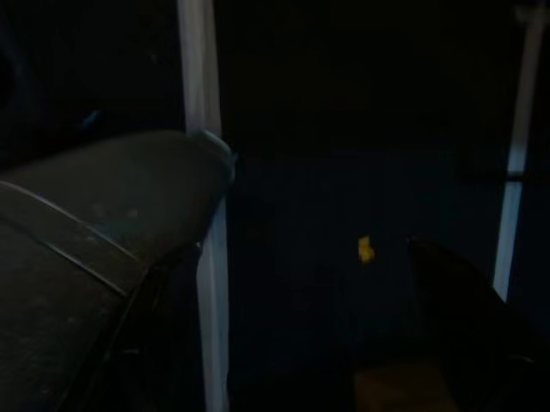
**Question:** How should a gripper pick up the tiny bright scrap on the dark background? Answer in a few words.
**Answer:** Pinch it gently and precisely

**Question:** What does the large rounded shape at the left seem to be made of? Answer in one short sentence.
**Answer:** It seems to be made of smooth plastic or rubber.

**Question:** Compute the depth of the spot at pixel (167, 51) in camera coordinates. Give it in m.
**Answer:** 0.565 meters.

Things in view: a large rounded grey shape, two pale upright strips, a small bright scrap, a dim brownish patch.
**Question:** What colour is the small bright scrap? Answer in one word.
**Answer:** Yellow

